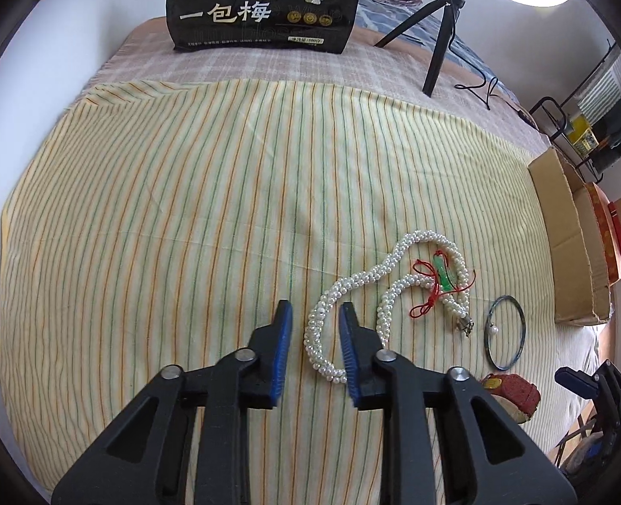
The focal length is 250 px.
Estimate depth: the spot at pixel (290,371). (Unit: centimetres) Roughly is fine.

~13 centimetres

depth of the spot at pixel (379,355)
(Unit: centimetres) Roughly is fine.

~8 centimetres

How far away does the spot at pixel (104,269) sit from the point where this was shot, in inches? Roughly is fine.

~5 inches

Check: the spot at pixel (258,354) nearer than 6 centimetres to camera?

no

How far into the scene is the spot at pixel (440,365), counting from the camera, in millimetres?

~142 millimetres

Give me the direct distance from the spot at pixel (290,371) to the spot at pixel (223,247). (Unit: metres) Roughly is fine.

~0.08 metres

